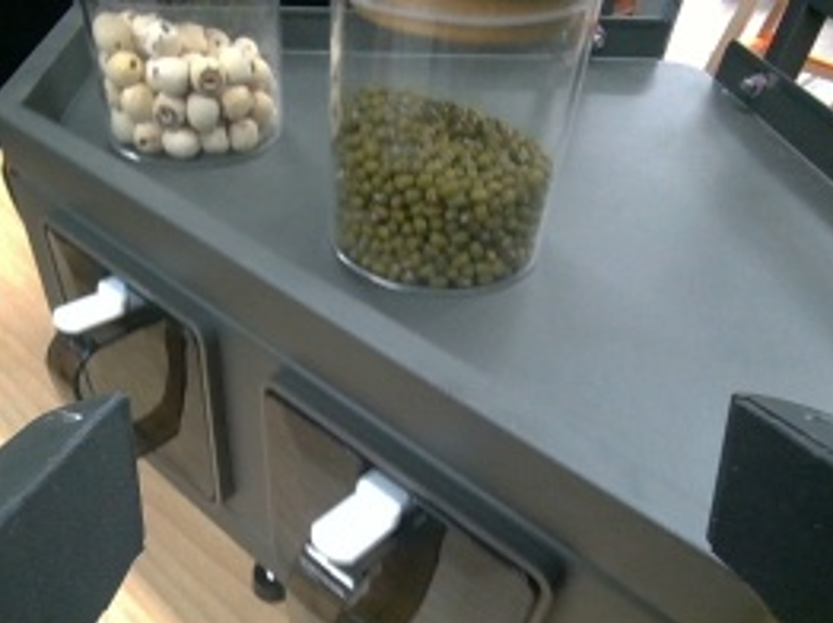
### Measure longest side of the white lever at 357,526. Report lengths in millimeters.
Approx. 22 mm

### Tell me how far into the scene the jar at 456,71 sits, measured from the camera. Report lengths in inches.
Approx. 6.3 in

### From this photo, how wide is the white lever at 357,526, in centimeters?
Approx. 1.1 cm

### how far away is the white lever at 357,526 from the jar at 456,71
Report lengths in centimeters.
Approx. 10.6 cm

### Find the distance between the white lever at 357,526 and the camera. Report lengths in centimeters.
Approx. 15.3 cm

